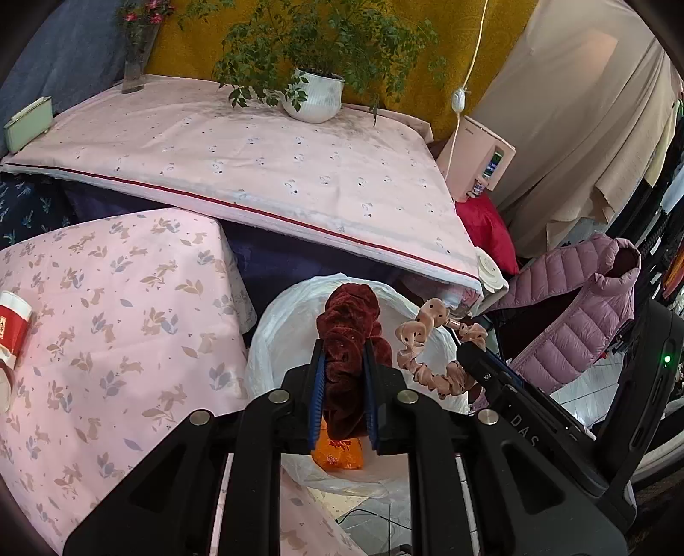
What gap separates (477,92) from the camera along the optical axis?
1.931 feet

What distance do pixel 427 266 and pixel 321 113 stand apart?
0.483 meters

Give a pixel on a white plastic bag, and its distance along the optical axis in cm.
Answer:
(278, 325), 25.3 cm

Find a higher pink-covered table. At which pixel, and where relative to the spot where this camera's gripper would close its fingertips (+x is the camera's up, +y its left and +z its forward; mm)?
(257, 171), offset (206, 138, 254)

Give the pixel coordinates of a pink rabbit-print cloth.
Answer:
[107,342]

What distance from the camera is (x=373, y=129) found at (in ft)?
2.332

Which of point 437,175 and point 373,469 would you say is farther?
point 437,175

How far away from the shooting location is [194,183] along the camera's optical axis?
0.321m

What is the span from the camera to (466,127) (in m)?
0.581

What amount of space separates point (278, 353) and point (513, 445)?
9.39 inches

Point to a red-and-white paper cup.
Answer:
(13, 329)

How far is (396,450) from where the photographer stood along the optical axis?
0.211 ft

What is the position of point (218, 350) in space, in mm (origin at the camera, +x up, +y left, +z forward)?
(-72, 124, 233)

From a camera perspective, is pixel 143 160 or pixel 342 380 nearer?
pixel 342 380

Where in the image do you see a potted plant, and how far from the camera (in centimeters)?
(314, 96), 53.3 centimeters

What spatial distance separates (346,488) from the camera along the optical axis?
17.4 cm

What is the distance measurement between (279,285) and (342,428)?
23.78 inches

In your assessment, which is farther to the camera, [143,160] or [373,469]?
[143,160]

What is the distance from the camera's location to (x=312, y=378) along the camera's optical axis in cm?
8.6

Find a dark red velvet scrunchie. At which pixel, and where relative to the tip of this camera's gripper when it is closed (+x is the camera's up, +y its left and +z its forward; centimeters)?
(349, 319), offset (1.6, -0.3, -1.5)

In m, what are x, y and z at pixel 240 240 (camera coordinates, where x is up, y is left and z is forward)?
(0.089, 0.244, 0.586)

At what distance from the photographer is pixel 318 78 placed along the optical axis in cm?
49.9

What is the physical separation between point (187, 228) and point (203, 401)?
9.38 inches
